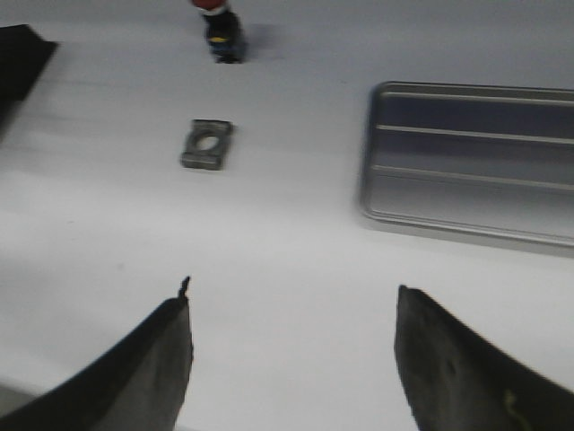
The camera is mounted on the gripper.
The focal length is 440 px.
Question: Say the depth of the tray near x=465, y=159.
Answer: approx. 0.364 meters

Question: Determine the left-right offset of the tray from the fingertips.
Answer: right: 0.147 meters

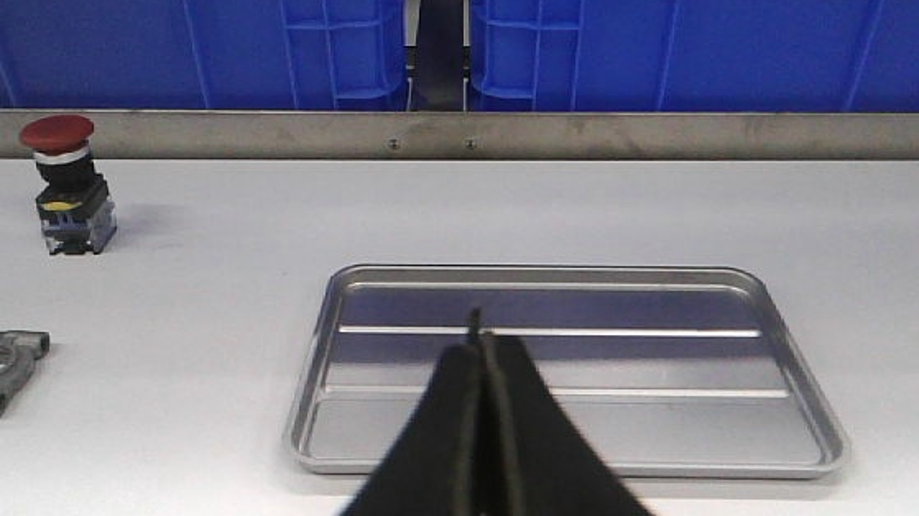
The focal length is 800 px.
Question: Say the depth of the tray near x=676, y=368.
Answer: approx. 0.386 meters

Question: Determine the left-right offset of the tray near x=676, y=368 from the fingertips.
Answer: right: 0.097 meters

